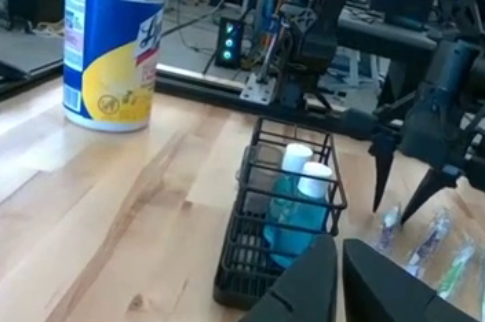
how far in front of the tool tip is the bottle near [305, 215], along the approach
approximately 0.256 m

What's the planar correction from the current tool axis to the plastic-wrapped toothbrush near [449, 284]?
0.158 m to the right and 0.226 m down

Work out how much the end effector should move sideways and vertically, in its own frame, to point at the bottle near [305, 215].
0.006 m to the left and 0.107 m down

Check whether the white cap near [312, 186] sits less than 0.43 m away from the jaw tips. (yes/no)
yes

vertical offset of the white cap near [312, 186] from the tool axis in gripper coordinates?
0.083 m down

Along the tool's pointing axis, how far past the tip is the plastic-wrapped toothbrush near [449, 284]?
approximately 0.332 m

